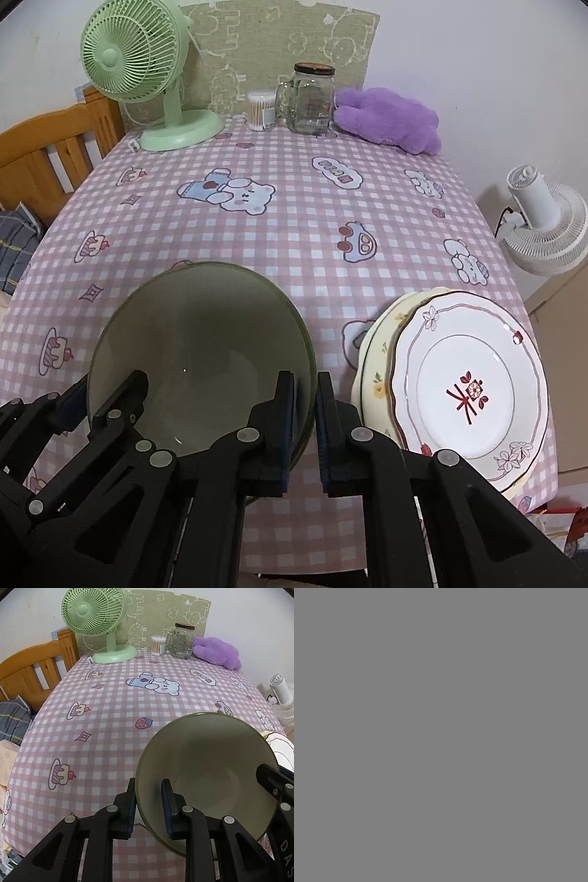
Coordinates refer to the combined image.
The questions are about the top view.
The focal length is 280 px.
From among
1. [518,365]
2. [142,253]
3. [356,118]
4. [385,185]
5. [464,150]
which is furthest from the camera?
[464,150]

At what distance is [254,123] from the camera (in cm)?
45.7

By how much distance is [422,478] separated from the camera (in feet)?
0.193

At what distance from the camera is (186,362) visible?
151mm

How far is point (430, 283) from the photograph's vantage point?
293mm

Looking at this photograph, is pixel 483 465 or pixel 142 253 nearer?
pixel 483 465

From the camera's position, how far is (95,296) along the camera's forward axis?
0.813 ft

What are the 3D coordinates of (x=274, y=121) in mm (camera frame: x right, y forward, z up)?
(-39, 462, 334)

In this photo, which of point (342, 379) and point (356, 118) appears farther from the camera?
point (356, 118)

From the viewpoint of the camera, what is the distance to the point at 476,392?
0.197 m

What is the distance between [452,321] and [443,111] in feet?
1.842

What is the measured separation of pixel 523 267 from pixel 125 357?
80.3cm

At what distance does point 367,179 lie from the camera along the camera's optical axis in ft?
1.301

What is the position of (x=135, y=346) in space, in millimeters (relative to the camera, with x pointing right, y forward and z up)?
(-90, 138, -29)

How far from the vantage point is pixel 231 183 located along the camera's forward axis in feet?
1.194

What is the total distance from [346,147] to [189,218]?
319 mm

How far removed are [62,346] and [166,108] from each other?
0.449 m
